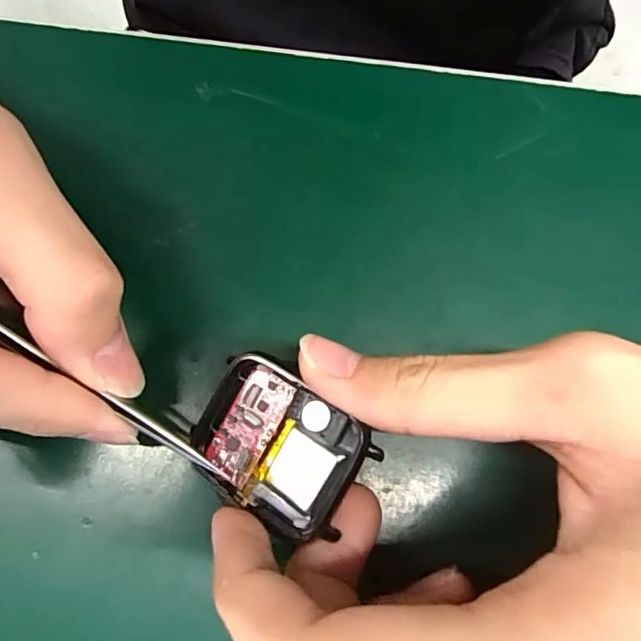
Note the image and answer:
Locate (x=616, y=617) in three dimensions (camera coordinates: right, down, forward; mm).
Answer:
(42, 42, 72)

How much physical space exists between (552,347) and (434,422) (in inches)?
1.17

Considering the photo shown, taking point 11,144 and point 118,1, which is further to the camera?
point 118,1

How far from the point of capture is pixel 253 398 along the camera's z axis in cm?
13.7

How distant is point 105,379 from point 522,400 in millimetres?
96

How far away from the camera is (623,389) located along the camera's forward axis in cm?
10.1

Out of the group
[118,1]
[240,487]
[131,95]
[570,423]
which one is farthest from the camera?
[118,1]

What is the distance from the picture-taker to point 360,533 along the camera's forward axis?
0.127 m

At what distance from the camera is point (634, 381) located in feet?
0.332

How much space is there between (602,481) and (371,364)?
0.053 metres

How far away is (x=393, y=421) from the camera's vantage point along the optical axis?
0.118m

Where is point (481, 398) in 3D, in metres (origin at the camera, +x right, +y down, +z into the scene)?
(0.035, 0.017, 0.112)

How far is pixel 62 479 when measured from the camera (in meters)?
0.175

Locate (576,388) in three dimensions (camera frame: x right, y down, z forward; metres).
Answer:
(0.052, 0.014, 0.104)

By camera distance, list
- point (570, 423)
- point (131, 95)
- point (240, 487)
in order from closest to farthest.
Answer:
point (570, 423) → point (240, 487) → point (131, 95)

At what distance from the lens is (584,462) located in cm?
10.0

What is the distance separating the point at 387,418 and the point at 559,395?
36 millimetres

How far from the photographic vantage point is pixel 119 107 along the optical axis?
0.186m

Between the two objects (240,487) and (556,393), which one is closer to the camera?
(556,393)

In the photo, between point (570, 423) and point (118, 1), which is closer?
point (570, 423)

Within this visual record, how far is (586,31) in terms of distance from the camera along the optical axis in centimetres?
37.4

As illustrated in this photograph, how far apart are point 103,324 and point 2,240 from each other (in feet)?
0.089
